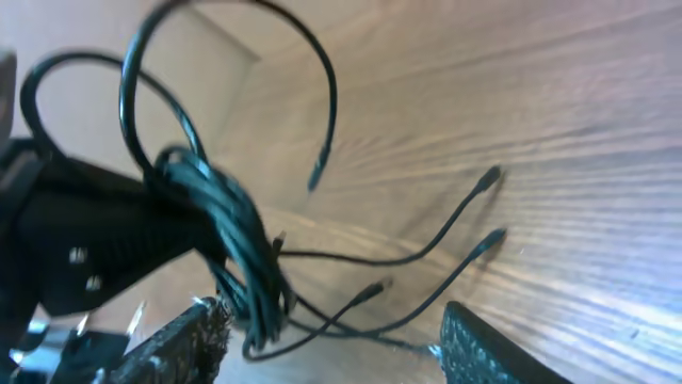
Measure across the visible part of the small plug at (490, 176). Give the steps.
Actual span ≈ 2.6 cm
Endpoints: (478, 189), (500, 167)
Span in pixels = √((500 - 478)² + (189 - 167)²) = 31 px
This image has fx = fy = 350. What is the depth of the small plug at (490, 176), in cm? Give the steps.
Distance from the camera = focal length × actual span / span in pixels = 350 × 2.6 / 31 = 29.4 cm
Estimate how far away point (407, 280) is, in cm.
32.7
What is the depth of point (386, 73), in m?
0.483
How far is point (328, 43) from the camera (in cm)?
65.5
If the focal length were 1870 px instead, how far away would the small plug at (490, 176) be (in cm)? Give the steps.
Distance from the camera = focal length × actual span / span in pixels = 1870 × 2.6 / 31 = 156.8 cm
